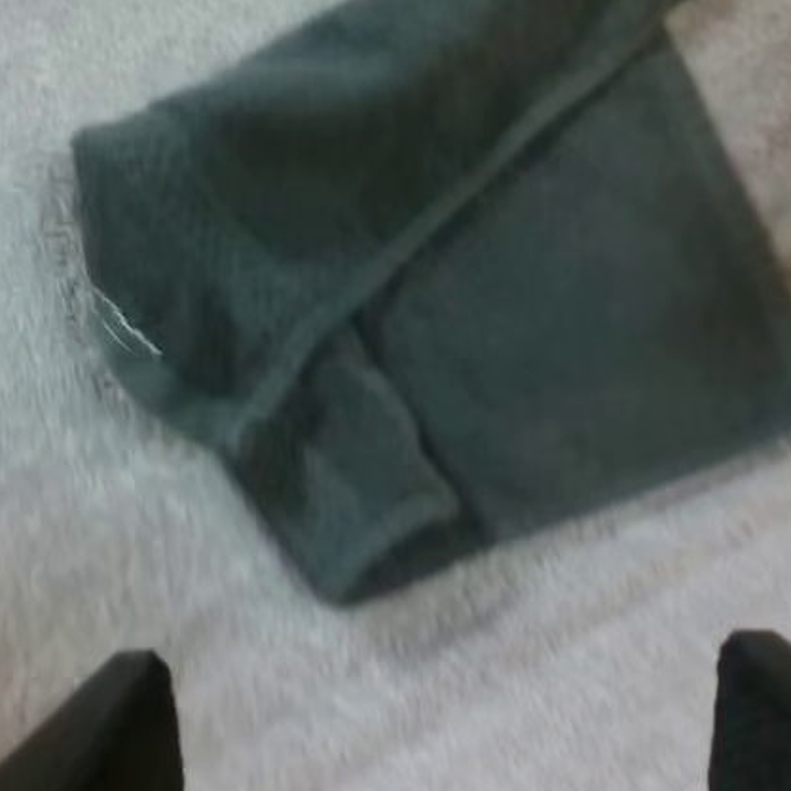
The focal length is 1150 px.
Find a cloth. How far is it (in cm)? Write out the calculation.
Position in the image: (435, 262)
Edge pixels: (125, 383), (720, 150)
Size in the image = √((720 - 125)² + (383 - 150)²) = 639 px
True size ≈ 22.4 cm
Distance from the camera = focal length × true size / size in the image = 1150 × 22.4 / 639 = 40.3 cm
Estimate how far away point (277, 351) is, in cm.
37.2
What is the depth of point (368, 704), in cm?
35.7
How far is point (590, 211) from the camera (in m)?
0.40
